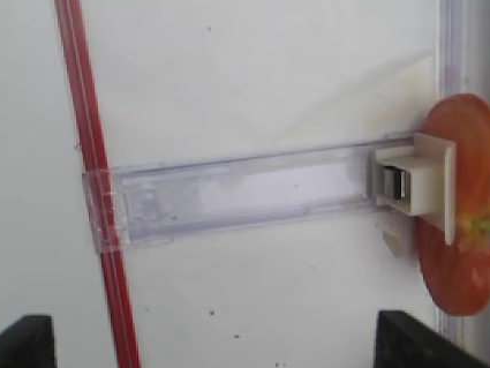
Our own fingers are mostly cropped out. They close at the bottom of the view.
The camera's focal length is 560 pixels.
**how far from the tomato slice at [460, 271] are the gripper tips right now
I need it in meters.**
About 0.150 m

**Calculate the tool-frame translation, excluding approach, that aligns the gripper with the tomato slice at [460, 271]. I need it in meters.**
Right by 0.102 m / down by 0.034 m

